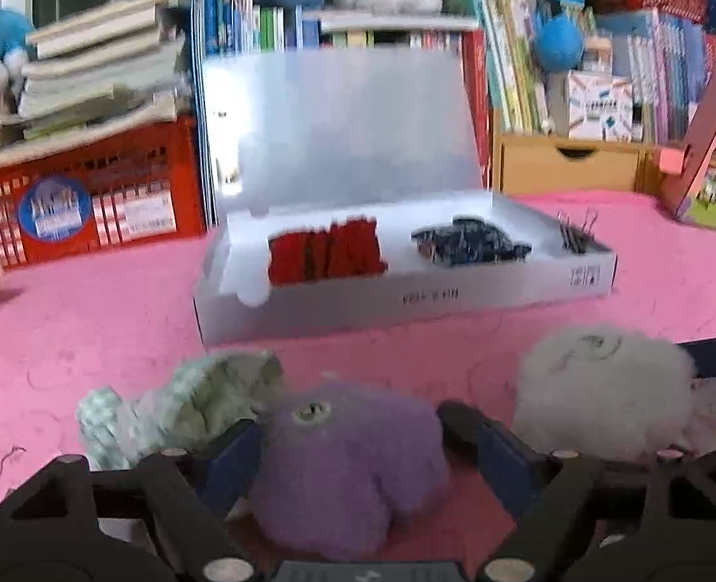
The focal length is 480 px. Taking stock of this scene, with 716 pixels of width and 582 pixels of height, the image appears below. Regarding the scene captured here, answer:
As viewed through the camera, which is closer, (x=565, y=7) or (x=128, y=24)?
(x=128, y=24)

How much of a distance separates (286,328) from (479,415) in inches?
5.52

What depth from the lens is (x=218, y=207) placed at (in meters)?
0.490

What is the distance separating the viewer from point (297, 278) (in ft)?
1.142

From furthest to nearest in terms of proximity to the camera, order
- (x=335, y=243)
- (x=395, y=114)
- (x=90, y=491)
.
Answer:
(x=395, y=114), (x=335, y=243), (x=90, y=491)

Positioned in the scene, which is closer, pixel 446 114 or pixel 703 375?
pixel 703 375

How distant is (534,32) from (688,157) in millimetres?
288

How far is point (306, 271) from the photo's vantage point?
0.346 metres

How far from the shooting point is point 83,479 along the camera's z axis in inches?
3.11

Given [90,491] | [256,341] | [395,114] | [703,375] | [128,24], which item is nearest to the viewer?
[90,491]

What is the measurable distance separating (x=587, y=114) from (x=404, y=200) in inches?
12.80

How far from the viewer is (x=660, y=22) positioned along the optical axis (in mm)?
570

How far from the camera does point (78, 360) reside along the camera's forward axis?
0.286 m

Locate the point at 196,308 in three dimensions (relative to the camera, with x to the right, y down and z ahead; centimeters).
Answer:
(-9.9, 1.0, 28.1)

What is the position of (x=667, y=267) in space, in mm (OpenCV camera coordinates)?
(301, -27, 394)

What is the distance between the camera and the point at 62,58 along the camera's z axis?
0.431 m

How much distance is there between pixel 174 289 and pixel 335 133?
264 millimetres

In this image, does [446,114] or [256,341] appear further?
[446,114]

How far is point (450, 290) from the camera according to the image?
1.005 feet

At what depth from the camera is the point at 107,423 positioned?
16.0 centimetres

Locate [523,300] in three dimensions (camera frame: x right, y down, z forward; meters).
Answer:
(0.116, 0.006, 0.319)

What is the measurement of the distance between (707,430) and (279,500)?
7.70 inches

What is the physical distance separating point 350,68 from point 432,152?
0.475 feet
